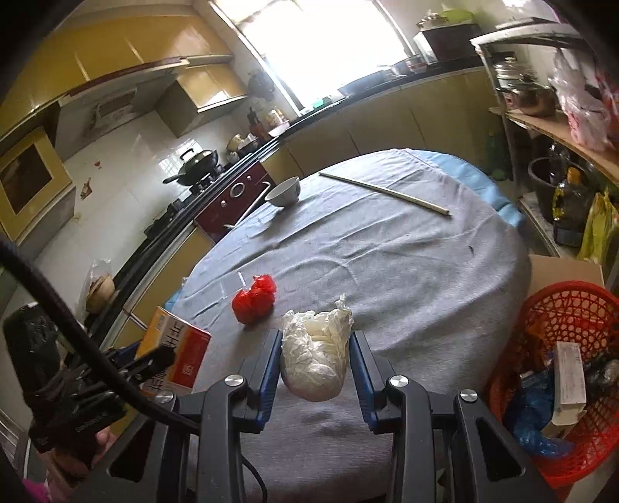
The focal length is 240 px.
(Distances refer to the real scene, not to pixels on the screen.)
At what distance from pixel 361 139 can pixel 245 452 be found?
1539mm

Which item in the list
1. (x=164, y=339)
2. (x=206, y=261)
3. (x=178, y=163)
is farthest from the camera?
(x=178, y=163)

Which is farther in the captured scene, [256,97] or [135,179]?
[256,97]

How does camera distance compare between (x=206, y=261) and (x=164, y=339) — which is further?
(x=206, y=261)

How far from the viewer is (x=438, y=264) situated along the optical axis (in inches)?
10.05

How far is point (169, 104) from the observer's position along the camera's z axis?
1.110 metres

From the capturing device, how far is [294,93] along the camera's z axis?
1666 mm

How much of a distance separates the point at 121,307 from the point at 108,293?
0.363m

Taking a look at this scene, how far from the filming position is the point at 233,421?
6.0cm

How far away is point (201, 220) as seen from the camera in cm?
83.9

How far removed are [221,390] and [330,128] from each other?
1.554 meters

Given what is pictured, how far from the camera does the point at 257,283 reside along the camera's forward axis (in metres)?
0.361

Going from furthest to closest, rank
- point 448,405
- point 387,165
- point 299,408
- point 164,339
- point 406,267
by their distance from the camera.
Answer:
point 387,165
point 406,267
point 299,408
point 164,339
point 448,405

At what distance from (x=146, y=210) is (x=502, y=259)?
5.040 feet

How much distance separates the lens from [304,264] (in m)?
0.413

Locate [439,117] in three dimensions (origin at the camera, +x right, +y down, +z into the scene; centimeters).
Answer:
(74.0, -90.8, 102.4)

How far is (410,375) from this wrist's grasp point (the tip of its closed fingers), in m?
0.116

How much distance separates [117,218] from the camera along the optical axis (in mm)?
949

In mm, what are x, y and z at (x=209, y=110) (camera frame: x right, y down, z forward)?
(-717, -1126, 1245)

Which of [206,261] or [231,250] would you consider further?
[206,261]

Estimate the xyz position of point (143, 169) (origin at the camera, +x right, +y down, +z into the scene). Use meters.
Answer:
(-1.053, -0.646, 1.101)

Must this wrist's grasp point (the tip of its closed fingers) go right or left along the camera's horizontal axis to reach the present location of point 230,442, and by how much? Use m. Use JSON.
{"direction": "left", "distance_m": 0.024}

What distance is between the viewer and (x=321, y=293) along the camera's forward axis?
335mm

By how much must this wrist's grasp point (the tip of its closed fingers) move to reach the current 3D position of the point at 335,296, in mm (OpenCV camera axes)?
(29, -6, 187)

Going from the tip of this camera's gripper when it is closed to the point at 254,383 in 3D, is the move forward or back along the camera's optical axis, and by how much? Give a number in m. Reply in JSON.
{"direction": "back", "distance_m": 0.051}

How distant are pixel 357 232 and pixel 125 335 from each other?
0.689m

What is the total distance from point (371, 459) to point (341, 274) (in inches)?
9.65
